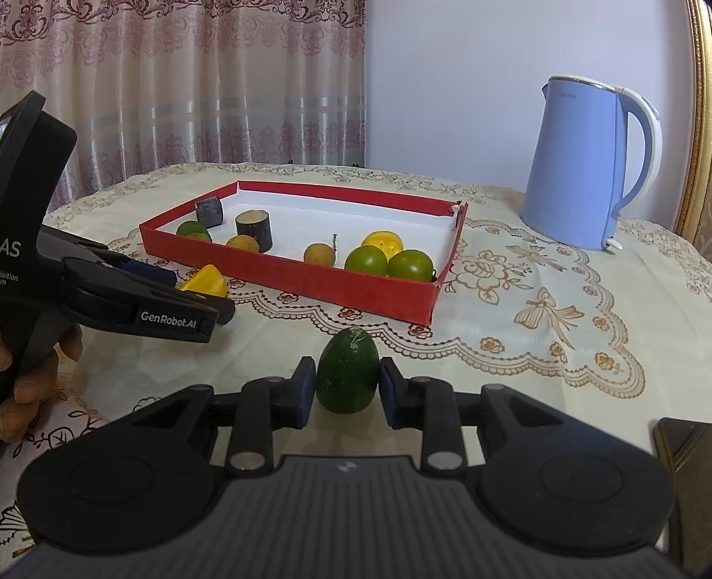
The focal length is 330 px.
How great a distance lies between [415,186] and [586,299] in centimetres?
37.9

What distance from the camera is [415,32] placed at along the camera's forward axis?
3.252 ft

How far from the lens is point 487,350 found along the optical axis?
21.6 centimetres

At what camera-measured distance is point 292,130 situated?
117.9 centimetres

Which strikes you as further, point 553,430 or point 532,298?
point 532,298

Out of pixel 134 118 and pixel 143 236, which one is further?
pixel 134 118

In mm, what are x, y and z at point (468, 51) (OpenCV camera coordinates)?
(398, -819, 908)

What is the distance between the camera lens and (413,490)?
0.050 meters

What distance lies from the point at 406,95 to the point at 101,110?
108.2 centimetres

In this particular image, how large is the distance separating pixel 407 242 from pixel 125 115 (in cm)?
93.7

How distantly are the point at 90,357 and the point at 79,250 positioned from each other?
0.277 ft

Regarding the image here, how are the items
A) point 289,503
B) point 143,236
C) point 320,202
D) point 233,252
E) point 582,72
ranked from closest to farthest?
point 289,503, point 233,252, point 143,236, point 320,202, point 582,72

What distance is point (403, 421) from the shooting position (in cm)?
9.7

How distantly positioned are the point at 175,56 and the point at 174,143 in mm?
299

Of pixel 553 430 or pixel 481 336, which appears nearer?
pixel 553 430

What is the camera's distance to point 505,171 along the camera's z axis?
103.0 centimetres

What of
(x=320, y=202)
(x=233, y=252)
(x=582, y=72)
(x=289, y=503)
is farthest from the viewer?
(x=582, y=72)

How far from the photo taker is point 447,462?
5.7cm

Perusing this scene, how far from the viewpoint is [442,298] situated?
0.887 feet

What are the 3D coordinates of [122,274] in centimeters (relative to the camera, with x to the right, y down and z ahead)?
(-12.0, -0.7, 14.3)

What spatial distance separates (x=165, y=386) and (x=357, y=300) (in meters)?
0.145

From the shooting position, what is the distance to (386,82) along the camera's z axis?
1.177 meters

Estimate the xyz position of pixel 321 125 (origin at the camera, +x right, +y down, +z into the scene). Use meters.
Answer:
(-0.137, -0.665, 1.253)
